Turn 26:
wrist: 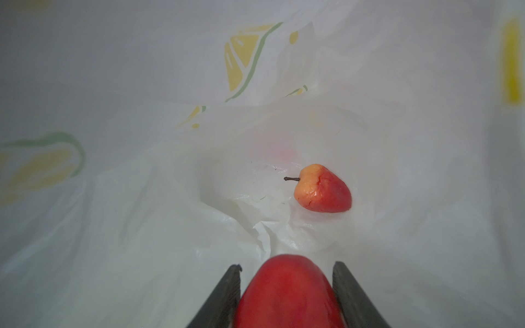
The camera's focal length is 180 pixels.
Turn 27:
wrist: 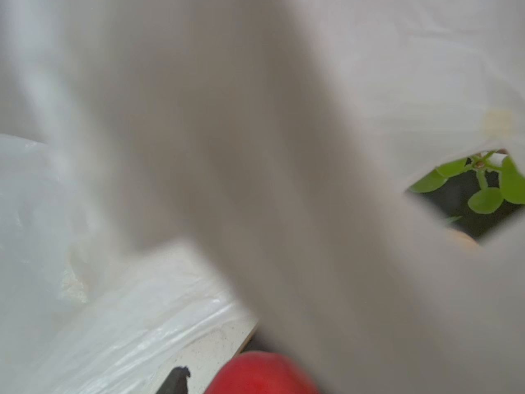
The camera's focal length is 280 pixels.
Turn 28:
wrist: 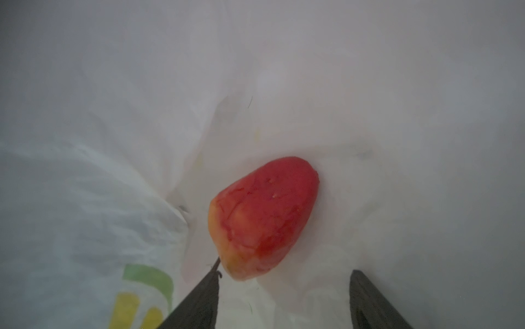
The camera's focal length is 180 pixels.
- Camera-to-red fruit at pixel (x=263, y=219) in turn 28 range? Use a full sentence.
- The z-distance from the camera to the red fruit at pixel (x=263, y=219) in turn 28 is 3.7 inches.
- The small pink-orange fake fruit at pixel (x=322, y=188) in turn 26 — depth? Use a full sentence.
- The range from the camera to the small pink-orange fake fruit at pixel (x=322, y=188) in turn 26 is 8.7 inches.
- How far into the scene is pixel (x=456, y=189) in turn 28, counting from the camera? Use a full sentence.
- Along the camera's viewing axis, pixel (x=456, y=189) in turn 28 is 3.0 inches out.
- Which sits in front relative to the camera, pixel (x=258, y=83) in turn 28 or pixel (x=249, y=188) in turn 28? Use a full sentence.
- Between pixel (x=258, y=83) in turn 28 and pixel (x=249, y=188) in turn 28, the one more in the foreground is pixel (x=249, y=188) in turn 28.
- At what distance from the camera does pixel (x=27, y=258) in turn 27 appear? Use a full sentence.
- The range from the camera to pixel (x=27, y=258) in turn 27 is 7.0 inches.
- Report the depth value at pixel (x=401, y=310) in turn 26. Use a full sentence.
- Relative to the camera, pixel (x=401, y=310) in turn 26 sits at a depth of 6.8 inches.
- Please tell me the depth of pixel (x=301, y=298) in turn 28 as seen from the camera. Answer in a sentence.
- The camera's distance to pixel (x=301, y=298) in turn 28 comes out to 4.6 inches.
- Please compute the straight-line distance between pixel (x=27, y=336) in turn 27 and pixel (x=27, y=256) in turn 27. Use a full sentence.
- The vector from pixel (x=27, y=336) in turn 27 to pixel (x=27, y=256) in turn 27 has a length of 2.0 inches.
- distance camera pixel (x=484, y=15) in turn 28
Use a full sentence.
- The range from the camera to pixel (x=484, y=15) in turn 28 is 2.9 inches.
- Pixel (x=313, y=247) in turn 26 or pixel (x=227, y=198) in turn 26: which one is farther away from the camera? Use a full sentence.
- Of pixel (x=313, y=247) in turn 26 and pixel (x=227, y=198) in turn 26, the camera is farther from pixel (x=227, y=198) in turn 26.
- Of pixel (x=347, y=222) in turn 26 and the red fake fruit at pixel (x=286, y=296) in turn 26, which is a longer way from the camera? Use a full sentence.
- Of pixel (x=347, y=222) in turn 26 and the red fake fruit at pixel (x=286, y=296) in turn 26, the one with the larger depth is pixel (x=347, y=222) in turn 26.
